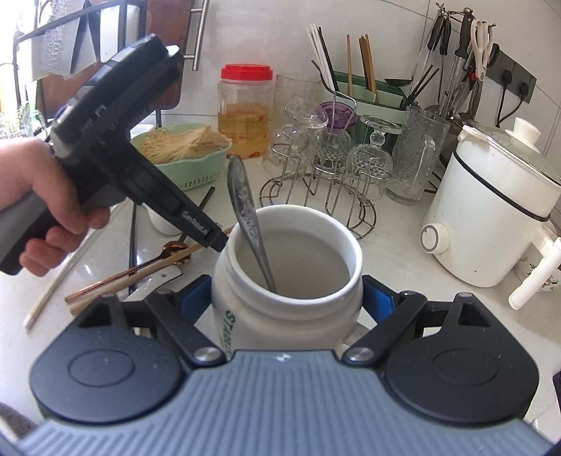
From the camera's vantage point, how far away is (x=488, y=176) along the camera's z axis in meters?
0.22

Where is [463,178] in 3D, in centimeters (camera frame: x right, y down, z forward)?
(21.2, -4.6, 25.4)

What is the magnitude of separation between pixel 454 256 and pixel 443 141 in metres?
0.18

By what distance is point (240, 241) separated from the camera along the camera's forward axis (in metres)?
0.12

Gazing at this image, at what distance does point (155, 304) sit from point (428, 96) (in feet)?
1.92

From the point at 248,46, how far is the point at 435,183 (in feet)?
1.55

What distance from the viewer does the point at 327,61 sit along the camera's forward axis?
358 mm

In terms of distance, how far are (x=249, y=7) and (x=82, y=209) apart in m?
0.46

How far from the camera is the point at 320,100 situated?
1.308 ft

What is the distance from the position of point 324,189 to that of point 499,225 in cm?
26.1

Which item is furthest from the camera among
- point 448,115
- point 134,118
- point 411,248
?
point 448,115

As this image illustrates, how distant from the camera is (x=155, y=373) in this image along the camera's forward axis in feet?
0.14

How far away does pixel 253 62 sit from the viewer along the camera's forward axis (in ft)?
1.45

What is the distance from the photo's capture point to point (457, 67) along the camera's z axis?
0.35 meters

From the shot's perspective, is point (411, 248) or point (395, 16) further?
point (395, 16)

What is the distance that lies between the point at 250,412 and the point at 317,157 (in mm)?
342

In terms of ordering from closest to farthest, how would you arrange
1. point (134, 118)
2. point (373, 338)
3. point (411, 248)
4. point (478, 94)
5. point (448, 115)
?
point (373, 338) → point (134, 118) → point (411, 248) → point (478, 94) → point (448, 115)

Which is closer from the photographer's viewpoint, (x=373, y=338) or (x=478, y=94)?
(x=373, y=338)

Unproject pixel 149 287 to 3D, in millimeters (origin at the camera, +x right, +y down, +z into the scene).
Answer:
(-125, 64, 210)

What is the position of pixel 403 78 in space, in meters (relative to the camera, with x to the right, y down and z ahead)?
(0.251, -0.295, 0.454)

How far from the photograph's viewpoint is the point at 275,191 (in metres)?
0.38

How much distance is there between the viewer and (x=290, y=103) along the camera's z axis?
388mm
